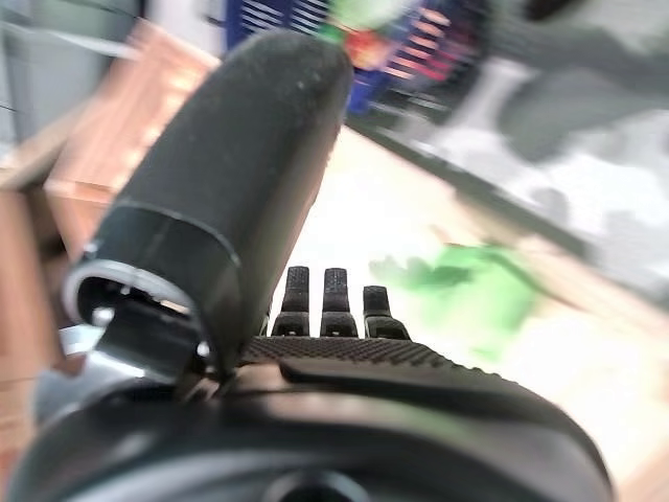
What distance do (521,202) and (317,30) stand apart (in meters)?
0.58

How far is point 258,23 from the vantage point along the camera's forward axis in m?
0.67

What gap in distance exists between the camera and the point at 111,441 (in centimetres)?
4.5

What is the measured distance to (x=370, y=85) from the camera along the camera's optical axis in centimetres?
44.0

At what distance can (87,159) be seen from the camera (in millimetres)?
629

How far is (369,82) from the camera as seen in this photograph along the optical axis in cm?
43.9

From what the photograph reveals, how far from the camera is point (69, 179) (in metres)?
0.63

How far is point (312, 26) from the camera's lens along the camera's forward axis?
2.352ft

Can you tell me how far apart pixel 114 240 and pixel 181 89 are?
0.74 m

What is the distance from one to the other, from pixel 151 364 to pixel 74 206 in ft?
2.35

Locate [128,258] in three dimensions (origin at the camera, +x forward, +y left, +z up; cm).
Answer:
(4.9, 2.8, -0.1)

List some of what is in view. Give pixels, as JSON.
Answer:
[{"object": "blurred green cabbage", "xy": [473, 299]}]

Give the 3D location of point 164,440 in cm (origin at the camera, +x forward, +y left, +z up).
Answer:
(4.4, 2.0, -2.6)

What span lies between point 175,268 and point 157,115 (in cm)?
73.8

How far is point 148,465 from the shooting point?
0.138ft
